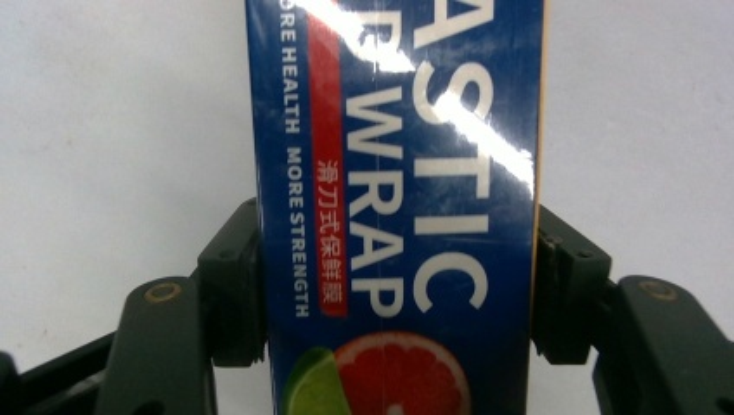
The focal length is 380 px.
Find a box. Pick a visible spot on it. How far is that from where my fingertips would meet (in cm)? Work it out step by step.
Where the fingertips would meet: at (396, 229), depth ≈ 11.2 cm
Box: at (399, 208), depth ≈ 5.9 cm
Ahead = object depth - fingertip depth = 5.9 - 11.2 = -5.3 cm
Right of the fingertips ≈ -0.4 cm
Down from the fingertips ≈ -0.6 cm
Total distance = sqrt(ahead^2 + right^2 + down^2) = sqrt((-5.3)^2 + (-0.4)^2 + (-0.6)^2) = 5.3 cm
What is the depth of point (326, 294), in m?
0.062
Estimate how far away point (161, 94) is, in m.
0.113
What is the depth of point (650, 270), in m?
0.127
